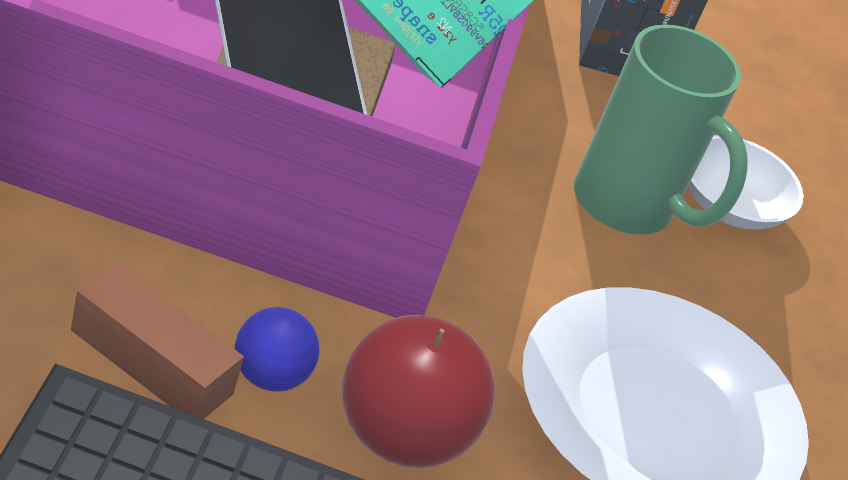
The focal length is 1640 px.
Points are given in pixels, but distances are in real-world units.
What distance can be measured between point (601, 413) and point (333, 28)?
26.7 centimetres

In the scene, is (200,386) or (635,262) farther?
(635,262)

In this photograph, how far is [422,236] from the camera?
855 mm

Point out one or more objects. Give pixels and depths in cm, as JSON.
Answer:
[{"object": "mug", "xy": [662, 134], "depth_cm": 94.6}, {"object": "ball", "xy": [277, 349], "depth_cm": 80.8}]

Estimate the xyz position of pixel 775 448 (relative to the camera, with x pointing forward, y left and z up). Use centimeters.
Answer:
(88.5, -19.0, -11.3)

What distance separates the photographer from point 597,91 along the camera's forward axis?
1.10 metres

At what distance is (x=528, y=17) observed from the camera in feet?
3.73

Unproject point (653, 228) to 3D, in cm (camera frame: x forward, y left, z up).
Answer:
(100.2, -14.0, 0.7)

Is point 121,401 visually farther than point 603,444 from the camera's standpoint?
No

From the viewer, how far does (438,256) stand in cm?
86.2

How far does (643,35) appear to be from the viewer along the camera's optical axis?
0.95 m

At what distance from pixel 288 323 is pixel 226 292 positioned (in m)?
0.07

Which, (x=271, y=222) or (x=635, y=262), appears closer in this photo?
(x=271, y=222)

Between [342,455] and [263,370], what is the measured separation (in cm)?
5.9

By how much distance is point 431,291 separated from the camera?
34.62 inches

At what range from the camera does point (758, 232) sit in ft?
3.39

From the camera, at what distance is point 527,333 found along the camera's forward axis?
91.5cm

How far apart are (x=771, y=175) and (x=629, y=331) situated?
7.59 inches
